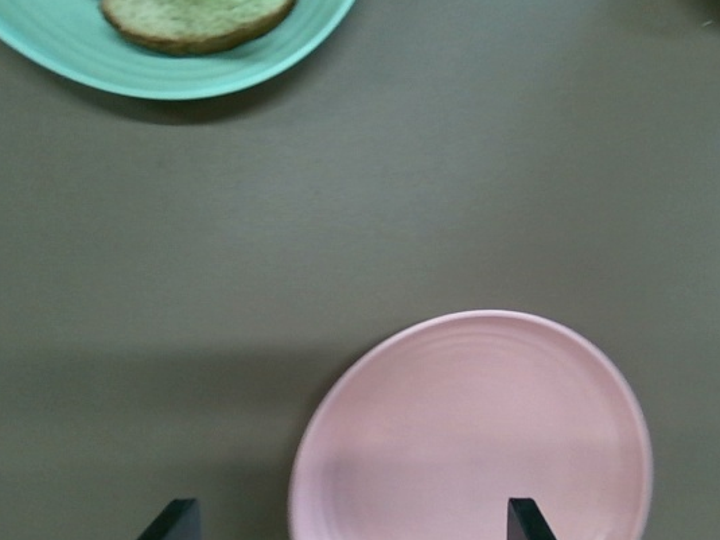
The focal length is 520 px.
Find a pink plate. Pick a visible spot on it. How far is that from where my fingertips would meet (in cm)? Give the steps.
Where the fingertips would meet: at (355, 510), depth ≈ 16.4 cm
Pink plate: at (473, 470), depth ≈ 29.5 cm
Ahead = object depth - fingertip depth = 29.5 - 16.4 = 13.1 cm
Right of the fingertips ≈ 5.9 cm
Down from the fingertips ≈ 2.7 cm
Total distance = √(ahead² + right² + down²) = √(13.1² + 5.9² + 2.7²) = 14.6 cm
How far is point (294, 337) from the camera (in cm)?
27.3
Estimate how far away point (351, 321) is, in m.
0.278
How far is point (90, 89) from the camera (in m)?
0.246
